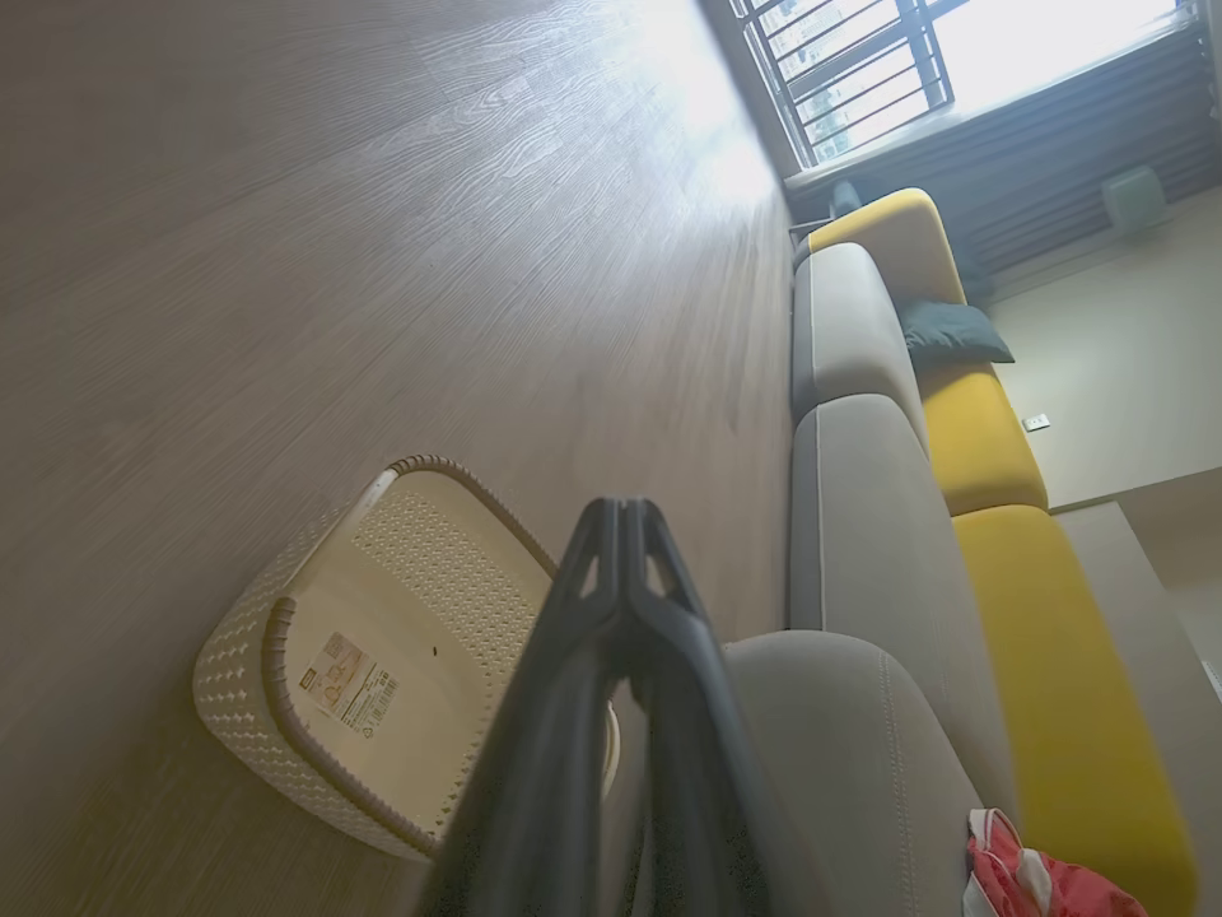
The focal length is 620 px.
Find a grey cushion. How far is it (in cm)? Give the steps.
Position in the image: (850, 361)
Edge pixels: (793, 347), (904, 347)
Size in pixels = 904 - 793 = 111 px
Actual size ≈ 37.4 cm
Distance from the camera = focal length · actual size / size in pixels = 620 · 37.4 / 111 = 208.9 cm
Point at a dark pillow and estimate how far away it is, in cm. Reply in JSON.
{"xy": [952, 335], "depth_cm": 257.6}
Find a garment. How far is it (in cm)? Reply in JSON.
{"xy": [1026, 883], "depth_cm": 60.3}
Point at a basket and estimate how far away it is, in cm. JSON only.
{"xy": [358, 657], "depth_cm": 53.1}
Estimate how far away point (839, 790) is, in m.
0.636
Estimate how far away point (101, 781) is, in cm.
36.8
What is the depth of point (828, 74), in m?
3.367
